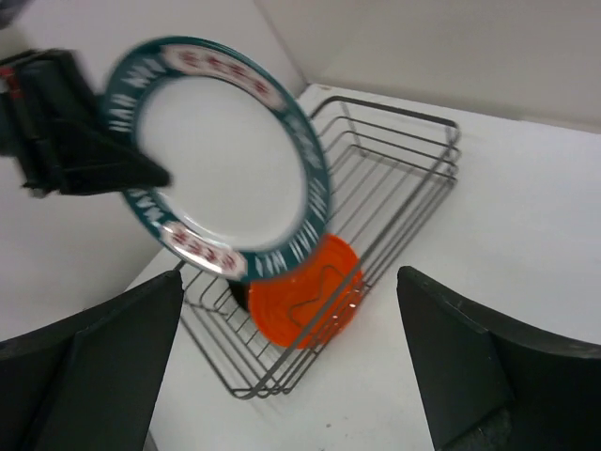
Q: To pick up the teal-rimmed lettered plate seen at <242, 213>, how wide is it across?
(A) 300 mm
(B) 196 mm
(C) 459 mm
A: B
Q: Is the orange plate seen at <285, 303> or the teal-rimmed lettered plate seen at <242, 213> the nearer one?
(A) the teal-rimmed lettered plate
(B) the orange plate
A: A
Q: What's the camera's distance to the dish rack?
(A) 617 mm
(B) 1416 mm
(C) 935 mm
(D) 407 mm
A: A
